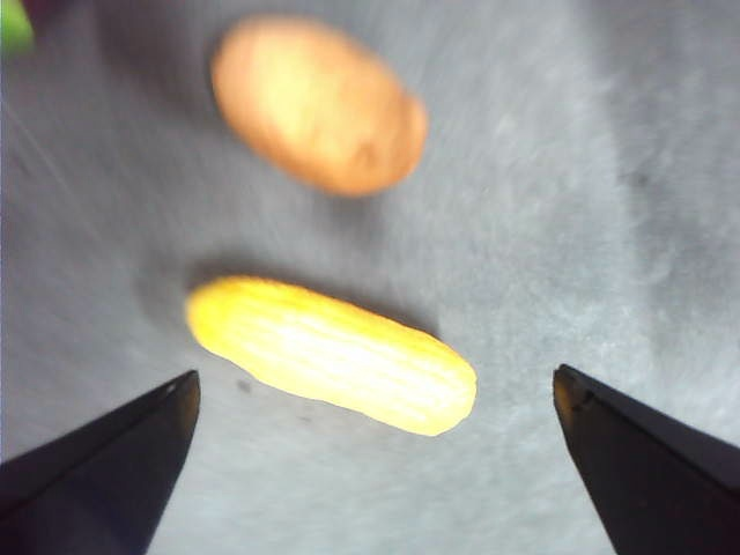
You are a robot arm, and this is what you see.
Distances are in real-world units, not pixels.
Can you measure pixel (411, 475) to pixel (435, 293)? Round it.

10 centimeters

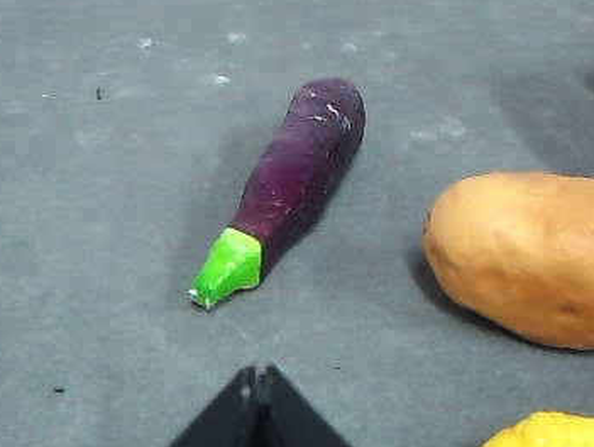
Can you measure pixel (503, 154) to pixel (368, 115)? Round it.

8 centimeters

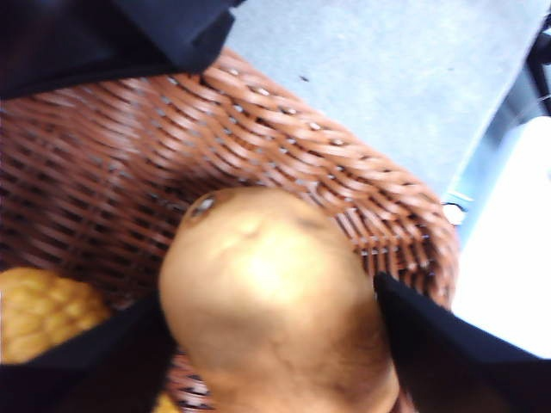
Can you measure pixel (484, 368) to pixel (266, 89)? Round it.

12 centimeters

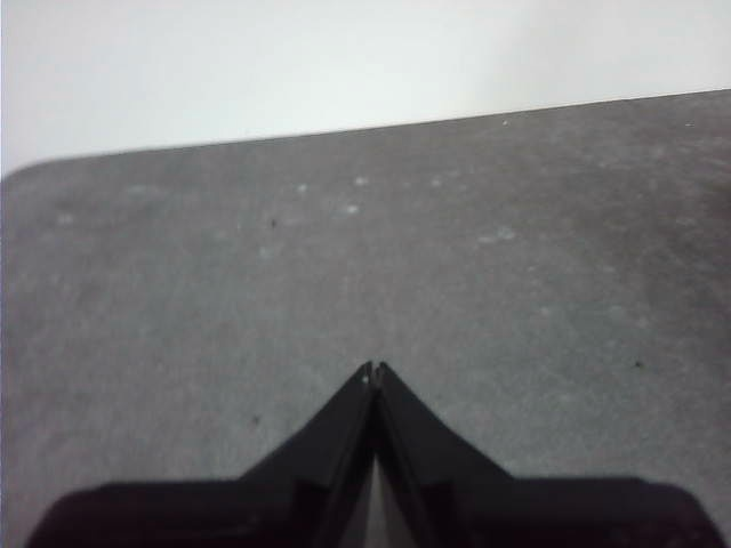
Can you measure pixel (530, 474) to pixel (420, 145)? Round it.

48 centimeters

